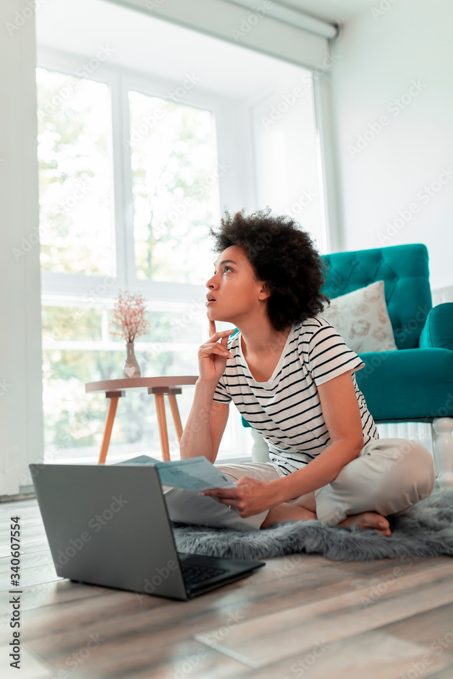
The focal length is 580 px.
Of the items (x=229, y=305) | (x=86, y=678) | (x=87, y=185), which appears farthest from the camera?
(x=87, y=185)

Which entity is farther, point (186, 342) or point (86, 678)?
point (186, 342)

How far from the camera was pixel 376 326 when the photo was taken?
2.31 m

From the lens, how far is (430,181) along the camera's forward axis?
320 centimetres

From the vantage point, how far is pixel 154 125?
3.73 meters

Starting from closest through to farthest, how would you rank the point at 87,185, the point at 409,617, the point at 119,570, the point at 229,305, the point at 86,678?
1. the point at 86,678
2. the point at 409,617
3. the point at 119,570
4. the point at 229,305
5. the point at 87,185

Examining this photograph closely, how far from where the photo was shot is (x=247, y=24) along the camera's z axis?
3547mm

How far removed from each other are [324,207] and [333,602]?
3.26 m

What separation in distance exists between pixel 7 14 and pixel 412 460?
2693 millimetres

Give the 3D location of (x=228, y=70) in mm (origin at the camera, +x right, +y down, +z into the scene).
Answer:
(13, -1758, 3795)

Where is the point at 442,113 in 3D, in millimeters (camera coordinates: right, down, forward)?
(1170, -1227, 3143)

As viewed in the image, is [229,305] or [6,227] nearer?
[229,305]

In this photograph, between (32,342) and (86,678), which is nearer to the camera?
(86,678)

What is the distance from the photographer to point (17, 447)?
2.53 meters

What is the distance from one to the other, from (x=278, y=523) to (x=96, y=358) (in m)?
2.26

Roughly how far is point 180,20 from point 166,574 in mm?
3253

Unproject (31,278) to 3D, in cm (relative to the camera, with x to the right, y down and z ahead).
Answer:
(-89, -28, 265)

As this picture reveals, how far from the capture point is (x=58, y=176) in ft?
11.0

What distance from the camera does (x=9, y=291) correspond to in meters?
2.57

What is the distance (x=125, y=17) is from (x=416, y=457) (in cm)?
300

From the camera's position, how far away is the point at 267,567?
1.03 m

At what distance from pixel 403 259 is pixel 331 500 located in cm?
162

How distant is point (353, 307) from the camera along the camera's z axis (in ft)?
7.80
